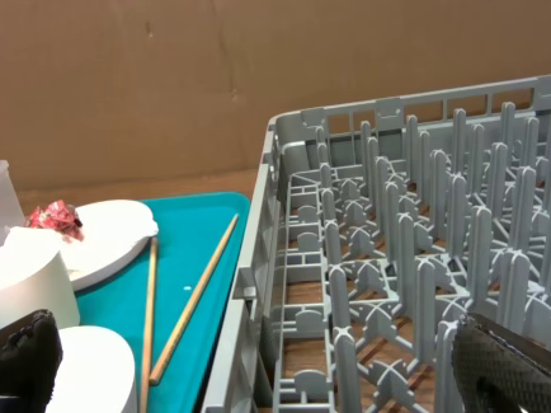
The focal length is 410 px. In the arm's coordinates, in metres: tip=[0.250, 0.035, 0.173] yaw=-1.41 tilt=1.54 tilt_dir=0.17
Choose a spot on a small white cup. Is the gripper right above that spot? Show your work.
Small white cup: pixel (17, 284)
Going straight down, the gripper lands: below the image
Error right in the image ~ -0.202 m
Error up in the image ~ 0.176 m
Image right, in the arm's axes = (cos(yaw), sin(yaw)) = (cos(-1.41), sin(-1.41)) = (0.160, -0.987)
Image up, in the arm's axes = (-sin(yaw), cos(yaw)) = (0.987, 0.160)
Move = error right * image right + error up * image up = -0.202 * (0.160, -0.987) + 0.176 * (0.987, 0.160) = (0.141, 0.228) m
Target = tip + move = (0.250, 0.035) + (0.141, 0.228) = (0.391, 0.263) m
Length of the move = sqrt(0.141**2 + 0.228**2) = 0.268 m
Lined up (within 0.02 m)? 0.268 >= 0.02, so no
